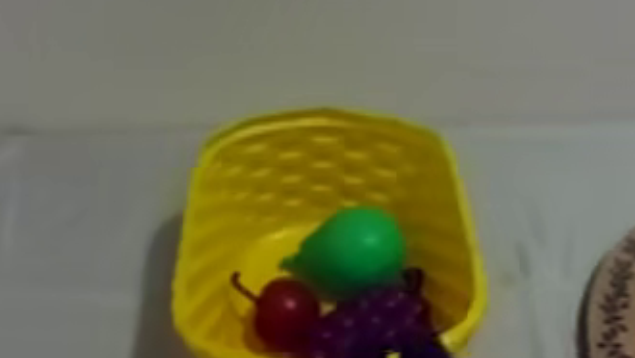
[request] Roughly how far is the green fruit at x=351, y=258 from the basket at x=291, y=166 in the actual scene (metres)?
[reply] roughly 0.098 m
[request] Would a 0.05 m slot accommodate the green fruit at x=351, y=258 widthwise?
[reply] no
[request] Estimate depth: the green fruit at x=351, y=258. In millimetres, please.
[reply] roughly 533 mm
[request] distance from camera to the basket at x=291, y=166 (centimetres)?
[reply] roughly 58.7 cm
